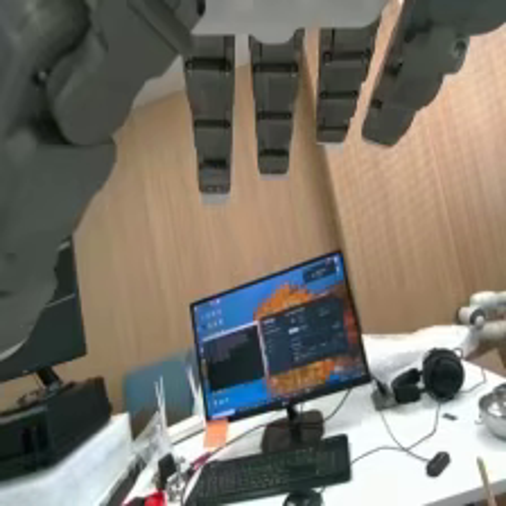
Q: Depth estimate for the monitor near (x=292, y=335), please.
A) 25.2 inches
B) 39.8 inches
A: B) 39.8 inches
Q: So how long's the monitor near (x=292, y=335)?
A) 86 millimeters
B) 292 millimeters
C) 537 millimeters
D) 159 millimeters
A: C) 537 millimeters
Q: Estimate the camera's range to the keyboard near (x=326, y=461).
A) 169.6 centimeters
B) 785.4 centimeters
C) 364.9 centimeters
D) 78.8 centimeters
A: D) 78.8 centimeters
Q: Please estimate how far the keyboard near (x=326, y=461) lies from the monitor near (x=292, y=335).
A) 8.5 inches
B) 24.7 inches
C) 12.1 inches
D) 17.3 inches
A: C) 12.1 inches
